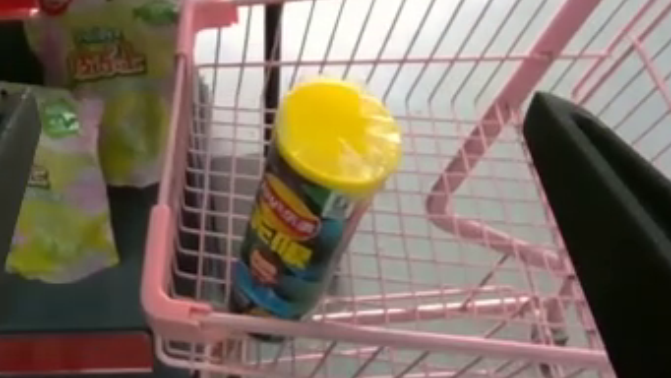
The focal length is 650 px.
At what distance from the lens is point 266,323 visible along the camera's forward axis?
0.367 m

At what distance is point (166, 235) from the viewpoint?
401 millimetres

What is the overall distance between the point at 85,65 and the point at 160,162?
0.124 meters

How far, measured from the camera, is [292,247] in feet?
1.274

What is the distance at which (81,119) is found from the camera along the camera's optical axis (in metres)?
0.486

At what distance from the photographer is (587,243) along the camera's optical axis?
11.5cm

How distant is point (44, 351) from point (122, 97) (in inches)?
9.78

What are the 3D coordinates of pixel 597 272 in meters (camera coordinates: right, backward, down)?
(0.040, -0.112, 0.013)

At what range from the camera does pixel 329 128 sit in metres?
0.345

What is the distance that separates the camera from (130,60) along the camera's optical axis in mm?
595

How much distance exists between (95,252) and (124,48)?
19.5cm

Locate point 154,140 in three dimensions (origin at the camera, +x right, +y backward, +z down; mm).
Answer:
(-184, -638, -48)

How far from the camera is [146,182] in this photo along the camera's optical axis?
66.1 centimetres

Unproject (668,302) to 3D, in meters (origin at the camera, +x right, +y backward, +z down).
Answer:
(0.042, -0.094, 0.014)

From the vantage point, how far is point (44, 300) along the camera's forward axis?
1.926ft

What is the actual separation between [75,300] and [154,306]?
0.877 ft

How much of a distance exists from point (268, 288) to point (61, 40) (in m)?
0.336
